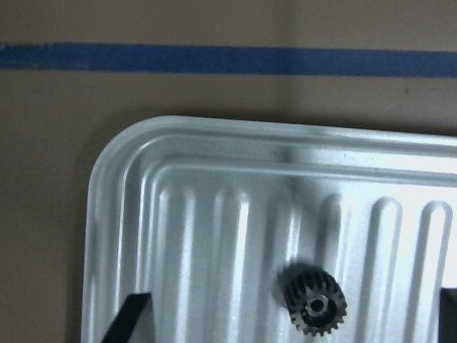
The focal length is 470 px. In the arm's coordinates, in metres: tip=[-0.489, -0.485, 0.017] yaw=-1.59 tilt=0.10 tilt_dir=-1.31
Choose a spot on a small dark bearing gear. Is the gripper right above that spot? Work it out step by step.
Small dark bearing gear: at (317, 304)
Going straight down, the gripper lands at: (286, 284)
Error right in the image ≈ 0.011 m
Error up in the image ≈ -0.007 m
Image right, in the arm's axes = (cos(yaw), sin(yaw)) = (cos(-1.59), sin(-1.59)) = (-0.019, -1.000)
Image up, in the arm's axes = (-sin(yaw), cos(yaw)) = (1.000, -0.019)
Move = error right × image right + error up × image up = 0.011 × (-0.019, -1.000) + (-0.007) × (1.000, -0.019) = (-0.007, -0.011) m
Goal = tip + move = (-0.489, -0.485) + (-0.007, -0.011) = (-0.496, -0.496) m
Distance to move = √((-0.007)² + (-0.011)²) = 0.013 m
Lined up (within 0.02 m)? 0.013 < 0.02, so yes
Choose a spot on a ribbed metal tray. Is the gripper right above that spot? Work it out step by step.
Ribbed metal tray: at (438, 183)
Going straight down, the gripper lands at: (286, 284)
Error right in the image ≈ 0.059 m
Error up in the image ≈ 0.036 m
Image right, in the arm's axes = (cos(yaw), sin(yaw)) = (cos(-1.59), sin(-1.59)) = (-0.019, -1.000)
Image up, in the arm's axes = (-sin(yaw), cos(yaw)) = (1.000, -0.019)
Move = error right × image right + error up × image up = 0.059 × (-0.019, -1.000) + 0.036 × (1.000, -0.019) = (0.035, -0.060) m
Goal = tip + move = (-0.489, -0.485) + (0.035, -0.060) = (-0.454, -0.545) m
Distance to move = √(0.035² + (-0.060)²) = 0.069 m
Lined up (within 0.02 m)? 0.069 ≥ 0.02, so no
